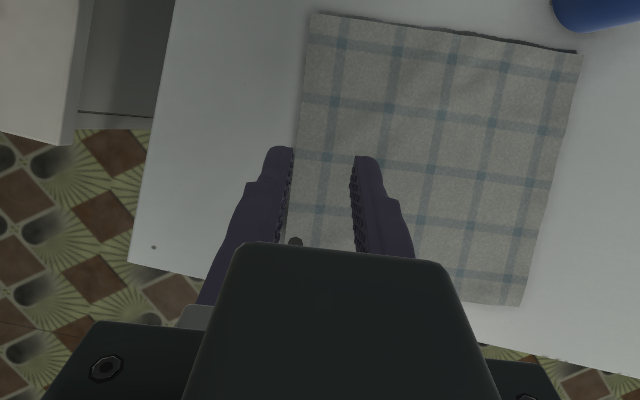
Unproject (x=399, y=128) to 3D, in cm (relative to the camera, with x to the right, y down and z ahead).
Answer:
(6.4, -5.8, 28.7)

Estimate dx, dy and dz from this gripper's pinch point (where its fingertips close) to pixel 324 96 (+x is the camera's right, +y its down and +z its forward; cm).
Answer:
(0.3, -6.6, 11.1)

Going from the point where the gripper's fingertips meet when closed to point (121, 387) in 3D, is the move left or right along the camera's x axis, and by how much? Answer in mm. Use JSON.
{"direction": "left", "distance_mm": 30}

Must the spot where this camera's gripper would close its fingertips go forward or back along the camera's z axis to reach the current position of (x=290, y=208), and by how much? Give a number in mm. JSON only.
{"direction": "forward", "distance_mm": 124}

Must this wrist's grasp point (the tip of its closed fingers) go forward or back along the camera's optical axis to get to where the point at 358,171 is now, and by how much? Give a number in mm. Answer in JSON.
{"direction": "back", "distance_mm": 19}

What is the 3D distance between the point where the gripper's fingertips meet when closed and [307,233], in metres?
0.140

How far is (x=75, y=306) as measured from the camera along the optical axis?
4.146 ft

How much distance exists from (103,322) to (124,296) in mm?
1413

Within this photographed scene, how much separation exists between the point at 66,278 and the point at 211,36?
4.346 feet

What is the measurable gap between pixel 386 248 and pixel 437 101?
0.702ft

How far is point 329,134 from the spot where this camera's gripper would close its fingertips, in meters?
0.123

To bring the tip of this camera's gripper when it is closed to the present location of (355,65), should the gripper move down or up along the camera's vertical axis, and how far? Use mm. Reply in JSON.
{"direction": "up", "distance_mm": 89}

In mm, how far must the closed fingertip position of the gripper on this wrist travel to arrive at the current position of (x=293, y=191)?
125

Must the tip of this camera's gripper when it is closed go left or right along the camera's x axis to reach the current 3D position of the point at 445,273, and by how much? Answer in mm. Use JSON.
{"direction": "right", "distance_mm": 17}

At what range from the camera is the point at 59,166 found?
1.167 metres

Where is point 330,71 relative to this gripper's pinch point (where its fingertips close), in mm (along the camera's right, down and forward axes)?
(7, -85, 108)

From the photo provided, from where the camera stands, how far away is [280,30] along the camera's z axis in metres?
0.272

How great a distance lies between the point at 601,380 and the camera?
4.762 feet

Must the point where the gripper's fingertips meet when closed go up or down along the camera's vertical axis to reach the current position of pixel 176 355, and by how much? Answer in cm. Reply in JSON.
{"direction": "down", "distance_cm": 4.1}

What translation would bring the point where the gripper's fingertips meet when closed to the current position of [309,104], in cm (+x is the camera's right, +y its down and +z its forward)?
(-0.9, -5.9, 11.0)
